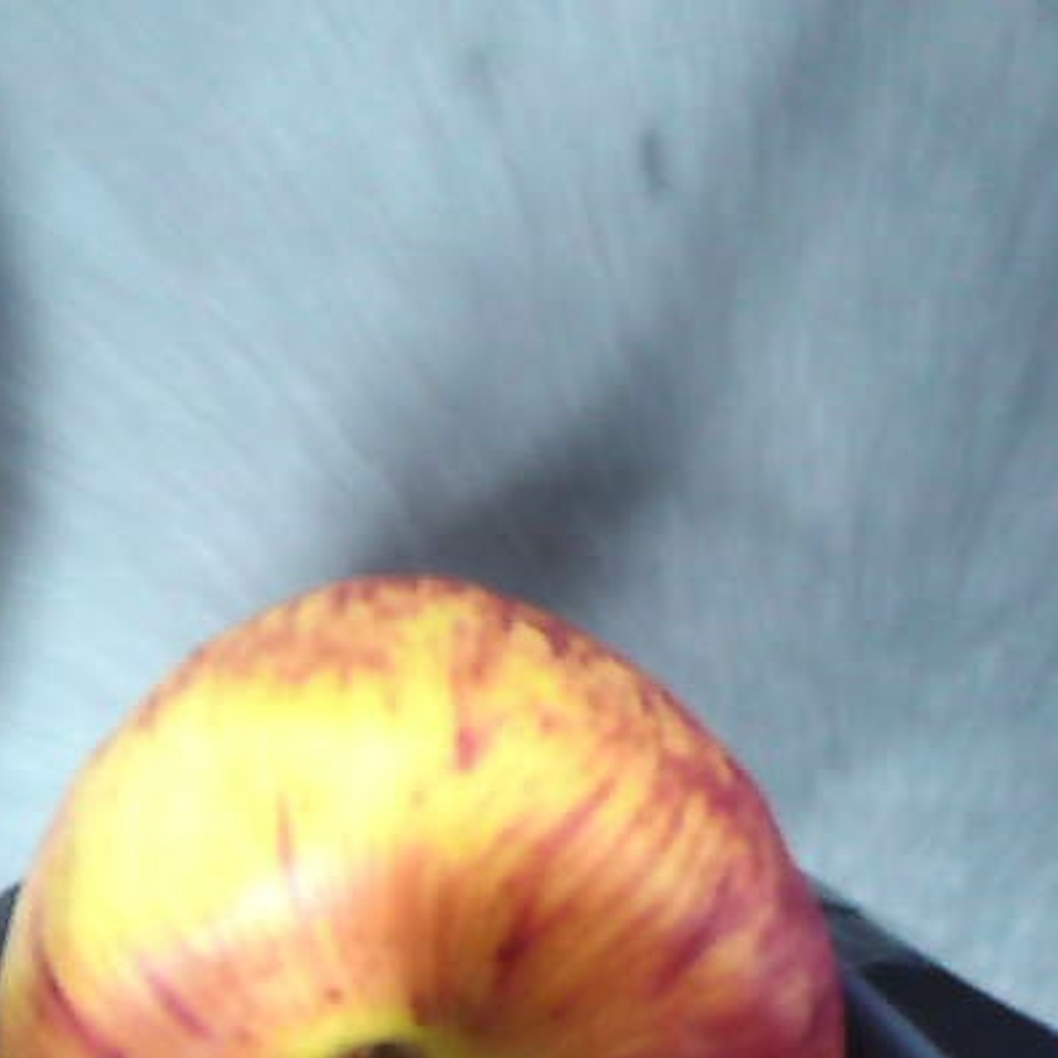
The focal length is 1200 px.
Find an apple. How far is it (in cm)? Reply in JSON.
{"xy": [423, 965], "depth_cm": 7.8}
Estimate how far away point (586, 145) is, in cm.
16.1
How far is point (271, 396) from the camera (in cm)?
16.7
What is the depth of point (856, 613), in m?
0.168
